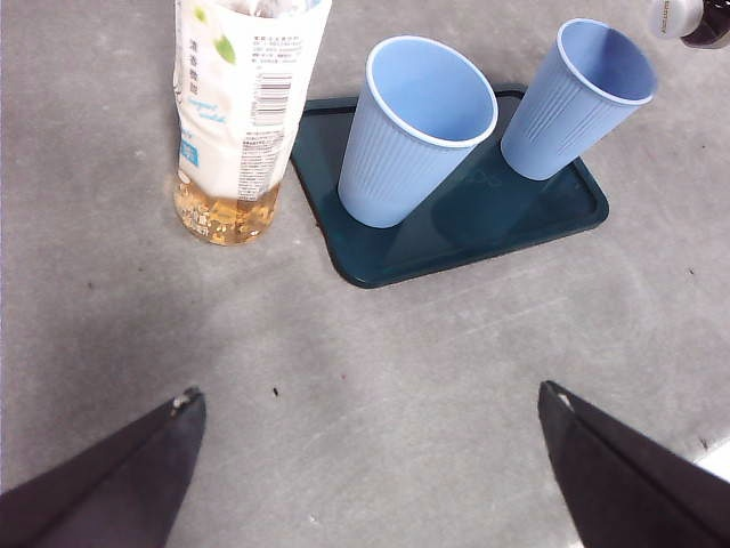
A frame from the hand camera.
In this image, the depth of the spot at pixel column 217, row 184 is roughly 29.6 cm.
From where the picture was taken, the spot at pixel column 90, row 89 is about 37.9 cm away.
The spot at pixel column 90, row 89 and the spot at pixel column 111, row 498 are 37.7 cm apart.
Relative to the camera, the spot at pixel column 419, row 315 sits at a depth of 37.8 cm.
